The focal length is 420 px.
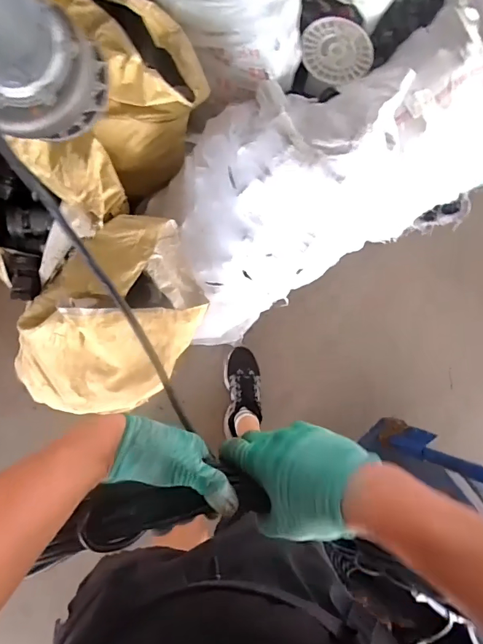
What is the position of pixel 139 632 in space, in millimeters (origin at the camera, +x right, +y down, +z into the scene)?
(-92, 278, 380)

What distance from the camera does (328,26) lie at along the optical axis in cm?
123.7

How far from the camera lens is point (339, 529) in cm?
34.9

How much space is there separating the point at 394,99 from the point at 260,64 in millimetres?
438

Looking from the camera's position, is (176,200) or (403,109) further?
(403,109)

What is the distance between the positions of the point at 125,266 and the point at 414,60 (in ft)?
3.461

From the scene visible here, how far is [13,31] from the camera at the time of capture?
45.3 centimetres

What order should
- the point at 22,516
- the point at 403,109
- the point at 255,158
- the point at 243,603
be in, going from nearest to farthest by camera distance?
the point at 22,516, the point at 243,603, the point at 255,158, the point at 403,109

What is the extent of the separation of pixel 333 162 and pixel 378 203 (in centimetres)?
33.8

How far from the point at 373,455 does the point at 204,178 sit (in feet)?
2.240

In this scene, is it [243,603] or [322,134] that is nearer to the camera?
[243,603]

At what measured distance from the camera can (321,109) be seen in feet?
2.871

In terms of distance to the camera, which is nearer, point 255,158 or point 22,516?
point 22,516

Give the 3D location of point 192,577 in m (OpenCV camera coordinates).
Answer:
(-0.058, 0.299, 0.497)

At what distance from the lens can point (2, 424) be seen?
1.275 metres

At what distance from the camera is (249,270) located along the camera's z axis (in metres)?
0.928

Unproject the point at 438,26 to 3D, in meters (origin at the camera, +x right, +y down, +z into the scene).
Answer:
(0.634, -0.952, 1.365)

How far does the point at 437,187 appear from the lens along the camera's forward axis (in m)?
1.293

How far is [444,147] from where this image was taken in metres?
1.198

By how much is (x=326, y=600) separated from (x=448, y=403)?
3.602ft

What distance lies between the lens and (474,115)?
50.00 inches

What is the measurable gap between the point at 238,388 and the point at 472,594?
959 mm

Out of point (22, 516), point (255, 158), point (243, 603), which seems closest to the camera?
point (22, 516)
